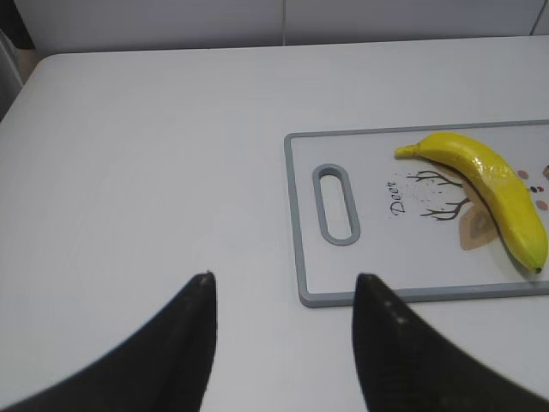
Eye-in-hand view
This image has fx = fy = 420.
1. Which object has the greater depth, pixel <369, 132> or pixel <520, 374>?
pixel <369, 132>
2. How much distance separates the camera from pixel <270, 190> (m)? Number only.
0.473
3. Depth of pixel <16, 196> from the viewer (m)? Number only.
0.487
4. Camera distance of pixel <76, 203> (m)? Number only.
0.474
